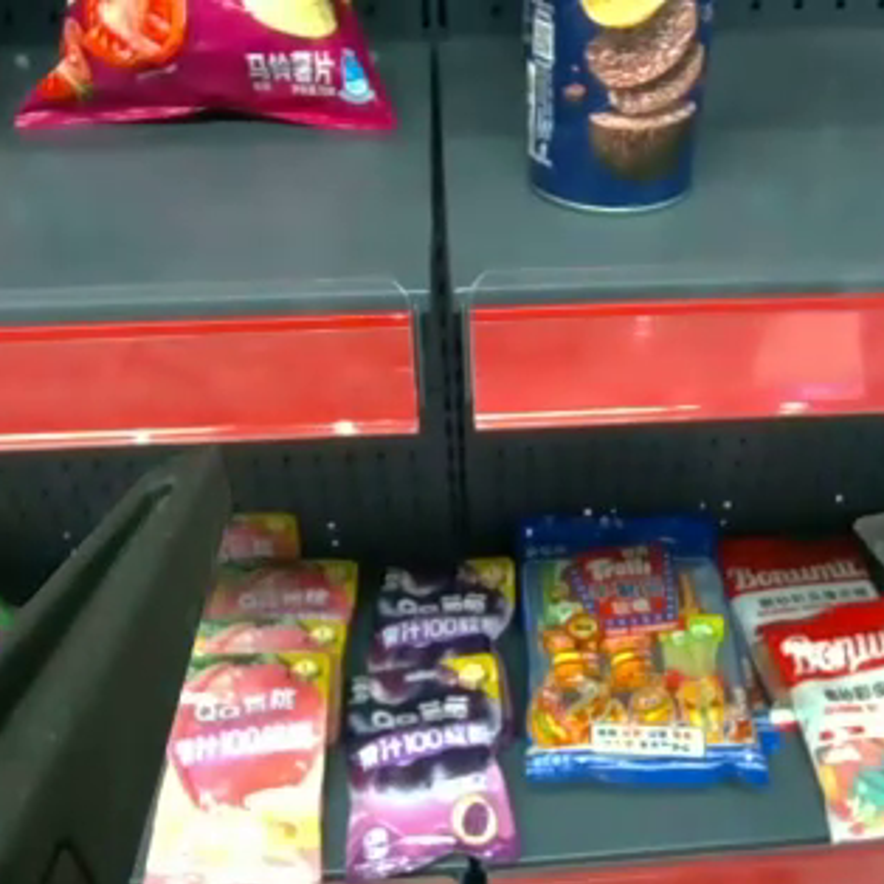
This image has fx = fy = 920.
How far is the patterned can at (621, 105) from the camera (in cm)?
34.3
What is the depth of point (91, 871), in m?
0.084
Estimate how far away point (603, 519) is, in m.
0.749
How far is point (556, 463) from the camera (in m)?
0.750
